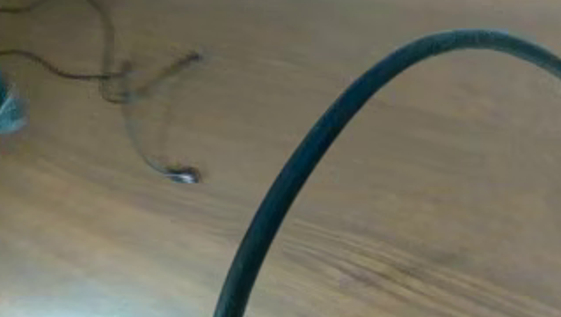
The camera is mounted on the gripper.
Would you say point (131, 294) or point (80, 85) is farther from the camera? point (80, 85)
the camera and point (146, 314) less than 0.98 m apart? yes
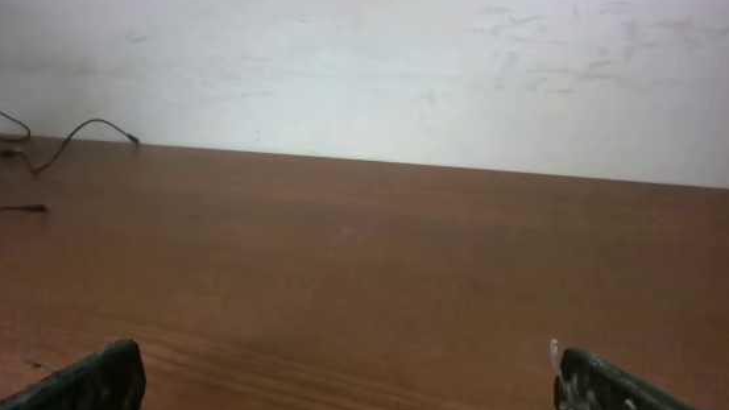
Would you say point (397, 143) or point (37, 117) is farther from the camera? point (37, 117)
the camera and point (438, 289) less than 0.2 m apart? no
